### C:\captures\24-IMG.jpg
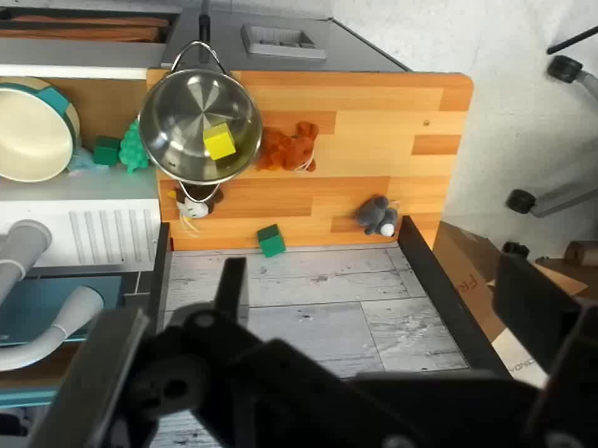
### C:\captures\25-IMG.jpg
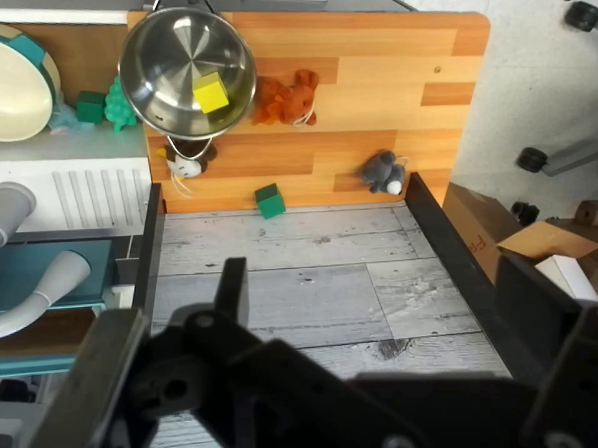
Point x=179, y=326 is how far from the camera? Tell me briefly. Its depth is about 112 mm.
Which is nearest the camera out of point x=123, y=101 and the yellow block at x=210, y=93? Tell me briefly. The yellow block at x=210, y=93 is closer to the camera.
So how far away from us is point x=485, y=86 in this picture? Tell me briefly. About 1182 mm.
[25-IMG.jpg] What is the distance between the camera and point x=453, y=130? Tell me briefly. About 594 mm from the camera.
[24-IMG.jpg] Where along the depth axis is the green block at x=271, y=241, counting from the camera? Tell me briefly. It's about 638 mm away.
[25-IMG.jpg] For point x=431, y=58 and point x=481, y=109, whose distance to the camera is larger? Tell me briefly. That would be point x=481, y=109.
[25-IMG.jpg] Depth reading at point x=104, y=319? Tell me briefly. The depth is 111 mm.
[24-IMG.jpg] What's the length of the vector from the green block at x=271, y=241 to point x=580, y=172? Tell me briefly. Around 1151 mm, point to point.
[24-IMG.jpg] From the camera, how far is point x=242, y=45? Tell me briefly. Around 611 mm.
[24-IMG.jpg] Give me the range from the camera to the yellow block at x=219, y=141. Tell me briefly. It's 540 mm away.
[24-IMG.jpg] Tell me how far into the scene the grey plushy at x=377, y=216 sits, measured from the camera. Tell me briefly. Its depth is about 631 mm.
